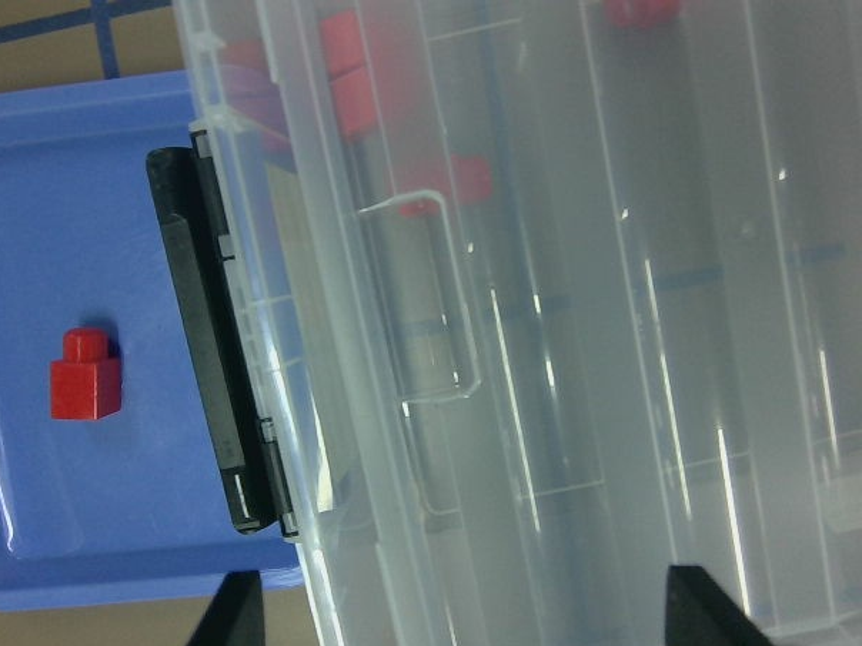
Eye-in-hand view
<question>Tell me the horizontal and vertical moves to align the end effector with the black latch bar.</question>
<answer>Left by 102 mm and up by 29 mm.</answer>
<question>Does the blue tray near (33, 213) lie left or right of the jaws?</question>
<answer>Left.</answer>
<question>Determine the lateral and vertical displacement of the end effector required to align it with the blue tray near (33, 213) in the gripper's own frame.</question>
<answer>Left by 263 mm and up by 112 mm.</answer>
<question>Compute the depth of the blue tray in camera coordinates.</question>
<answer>436 mm.</answer>
